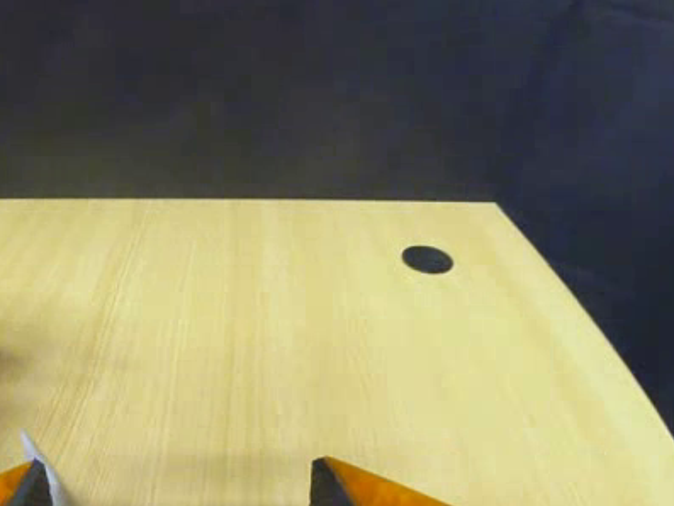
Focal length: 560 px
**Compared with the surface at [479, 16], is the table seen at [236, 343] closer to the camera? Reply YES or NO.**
YES

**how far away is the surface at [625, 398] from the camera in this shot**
404 millimeters

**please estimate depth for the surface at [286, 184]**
630 millimeters

